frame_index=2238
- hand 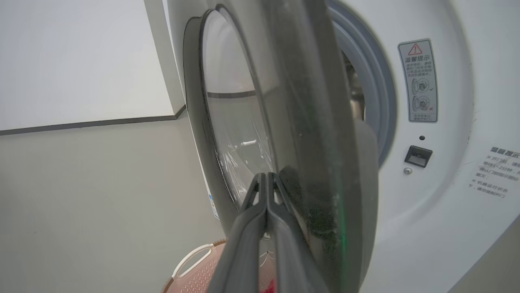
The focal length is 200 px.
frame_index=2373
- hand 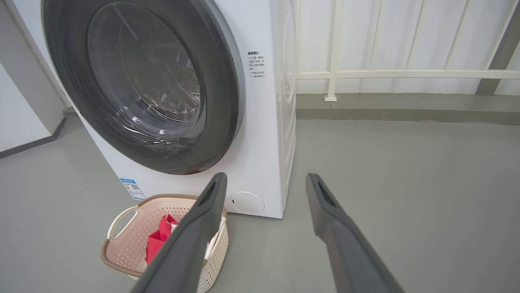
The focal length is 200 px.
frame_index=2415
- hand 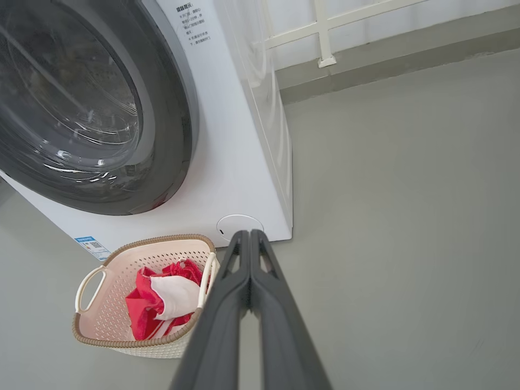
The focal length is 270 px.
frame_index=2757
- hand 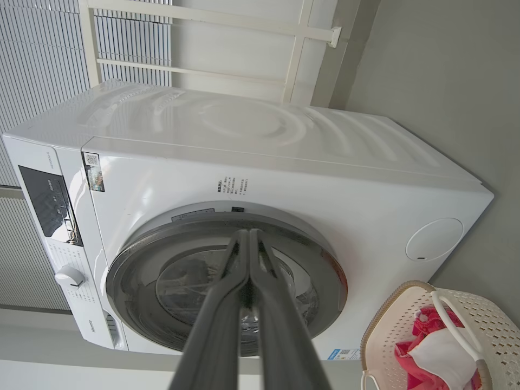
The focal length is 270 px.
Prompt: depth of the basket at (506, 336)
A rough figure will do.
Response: 36 centimetres.

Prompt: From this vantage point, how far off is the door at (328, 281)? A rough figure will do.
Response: 47 centimetres.

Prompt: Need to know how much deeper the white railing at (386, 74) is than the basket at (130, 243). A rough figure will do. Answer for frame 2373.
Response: 50 centimetres.

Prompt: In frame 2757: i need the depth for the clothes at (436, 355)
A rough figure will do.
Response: 43 centimetres.

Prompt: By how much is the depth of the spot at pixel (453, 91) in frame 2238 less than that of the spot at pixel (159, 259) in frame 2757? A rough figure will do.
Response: 29 centimetres.

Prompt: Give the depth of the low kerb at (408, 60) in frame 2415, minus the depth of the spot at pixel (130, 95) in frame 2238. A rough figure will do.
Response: -57 centimetres.

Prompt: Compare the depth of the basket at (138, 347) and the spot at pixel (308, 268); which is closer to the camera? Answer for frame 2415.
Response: The basket at (138, 347).

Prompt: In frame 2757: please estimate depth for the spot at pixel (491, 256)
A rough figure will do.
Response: 45 centimetres.

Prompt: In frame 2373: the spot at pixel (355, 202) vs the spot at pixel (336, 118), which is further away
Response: The spot at pixel (336, 118).

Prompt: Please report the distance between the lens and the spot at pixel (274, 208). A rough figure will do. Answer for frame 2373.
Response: 54 centimetres.

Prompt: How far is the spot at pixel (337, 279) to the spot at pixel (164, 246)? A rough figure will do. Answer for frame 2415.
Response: 35 centimetres.

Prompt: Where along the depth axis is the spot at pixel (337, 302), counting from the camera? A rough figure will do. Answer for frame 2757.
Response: 50 centimetres.

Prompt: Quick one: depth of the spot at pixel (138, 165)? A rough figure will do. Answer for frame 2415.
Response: 43 centimetres.

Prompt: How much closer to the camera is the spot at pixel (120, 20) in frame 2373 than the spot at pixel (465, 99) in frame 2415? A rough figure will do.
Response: 38 centimetres.

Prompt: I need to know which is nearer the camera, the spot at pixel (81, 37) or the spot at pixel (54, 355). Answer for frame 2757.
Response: The spot at pixel (81, 37).

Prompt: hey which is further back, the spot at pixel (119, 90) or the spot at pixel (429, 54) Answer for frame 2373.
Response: The spot at pixel (429, 54).

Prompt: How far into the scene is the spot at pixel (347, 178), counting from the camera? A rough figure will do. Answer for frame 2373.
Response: 70 centimetres.

